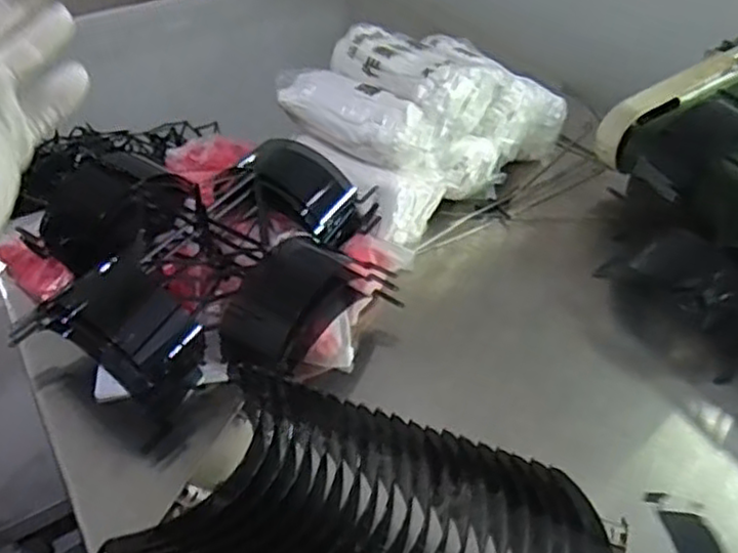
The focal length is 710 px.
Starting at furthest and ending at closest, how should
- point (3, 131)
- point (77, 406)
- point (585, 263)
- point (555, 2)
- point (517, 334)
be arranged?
point (555, 2)
point (585, 263)
point (517, 334)
point (77, 406)
point (3, 131)

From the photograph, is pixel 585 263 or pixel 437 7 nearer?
pixel 585 263

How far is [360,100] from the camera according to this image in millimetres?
804

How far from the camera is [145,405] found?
2.011 ft

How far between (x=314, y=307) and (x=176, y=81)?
47.40 inches

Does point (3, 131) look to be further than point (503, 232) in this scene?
No

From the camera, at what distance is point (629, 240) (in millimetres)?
823

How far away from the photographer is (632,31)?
1.676m

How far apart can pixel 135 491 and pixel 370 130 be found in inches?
16.88

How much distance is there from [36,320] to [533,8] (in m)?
1.481

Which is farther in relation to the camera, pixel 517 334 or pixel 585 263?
pixel 585 263

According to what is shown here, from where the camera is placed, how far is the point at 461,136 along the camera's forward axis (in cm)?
82.8

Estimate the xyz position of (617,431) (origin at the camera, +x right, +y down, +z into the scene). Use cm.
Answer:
(21.8, 13.6, 62.5)

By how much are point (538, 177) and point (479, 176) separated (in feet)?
0.436

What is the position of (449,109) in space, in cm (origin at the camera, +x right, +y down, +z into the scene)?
(9.0, -18.7, 79.4)

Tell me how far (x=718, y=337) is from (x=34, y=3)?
27.46 inches

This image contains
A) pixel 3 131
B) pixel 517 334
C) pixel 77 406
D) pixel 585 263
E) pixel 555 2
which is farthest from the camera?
pixel 555 2

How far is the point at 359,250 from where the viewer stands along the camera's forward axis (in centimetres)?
75.3

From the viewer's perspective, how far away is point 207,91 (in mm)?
1716

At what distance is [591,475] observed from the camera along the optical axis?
58.9 cm

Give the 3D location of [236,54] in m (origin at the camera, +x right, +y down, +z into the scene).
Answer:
(-0.318, -0.531, 1.706)

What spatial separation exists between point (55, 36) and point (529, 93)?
2.024 ft

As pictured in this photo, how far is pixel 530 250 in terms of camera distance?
81.5 centimetres
